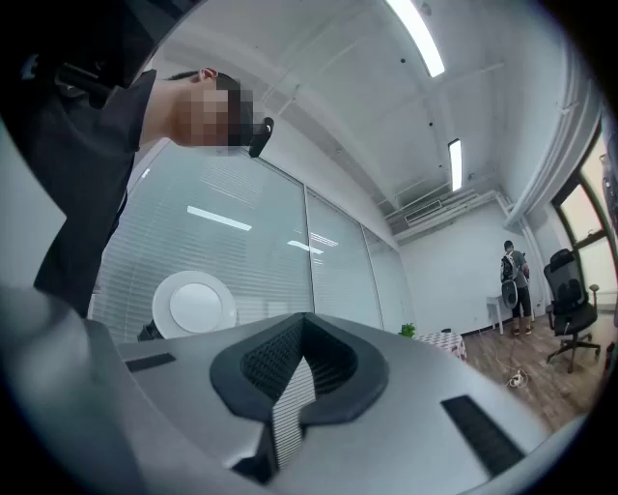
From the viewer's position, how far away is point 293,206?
1.152 metres

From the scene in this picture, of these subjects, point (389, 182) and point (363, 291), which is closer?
point (363, 291)

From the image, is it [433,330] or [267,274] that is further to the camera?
[433,330]

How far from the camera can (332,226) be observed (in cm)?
148.6

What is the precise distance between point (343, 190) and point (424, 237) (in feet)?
9.756

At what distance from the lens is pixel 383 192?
2993mm

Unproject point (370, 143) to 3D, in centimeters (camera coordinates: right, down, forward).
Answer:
(100.6, -162.6, 200.2)

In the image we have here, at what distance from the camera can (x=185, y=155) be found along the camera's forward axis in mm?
641

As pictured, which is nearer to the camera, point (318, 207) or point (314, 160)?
point (318, 207)

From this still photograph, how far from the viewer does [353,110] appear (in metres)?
1.548

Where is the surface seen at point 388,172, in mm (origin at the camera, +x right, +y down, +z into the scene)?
(1578, -1396, 2502)

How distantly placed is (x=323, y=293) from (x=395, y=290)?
190.6 centimetres

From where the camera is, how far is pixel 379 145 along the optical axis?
2.015 metres

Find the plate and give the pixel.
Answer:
(193, 305)

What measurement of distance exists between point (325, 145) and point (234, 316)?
2.525 metres

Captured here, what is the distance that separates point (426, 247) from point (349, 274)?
327.4 cm

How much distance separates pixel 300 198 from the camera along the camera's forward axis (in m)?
1.269

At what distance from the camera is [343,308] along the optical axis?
3.603ft
